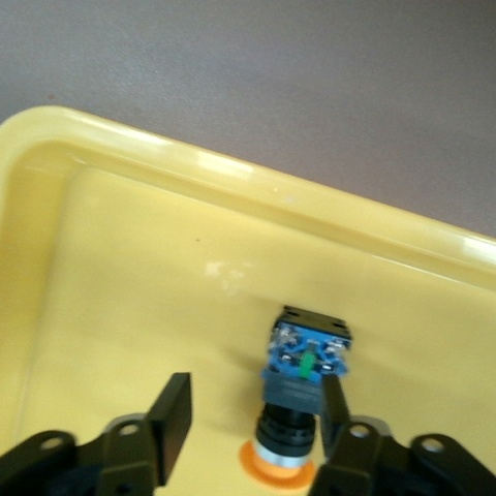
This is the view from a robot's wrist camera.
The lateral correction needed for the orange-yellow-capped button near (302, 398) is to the right.
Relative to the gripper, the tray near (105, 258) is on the left.
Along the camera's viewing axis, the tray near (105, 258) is 20.3 cm out.
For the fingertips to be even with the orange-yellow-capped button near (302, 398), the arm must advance 1.2 cm.
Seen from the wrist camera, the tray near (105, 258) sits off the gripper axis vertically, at 5.0 cm up.
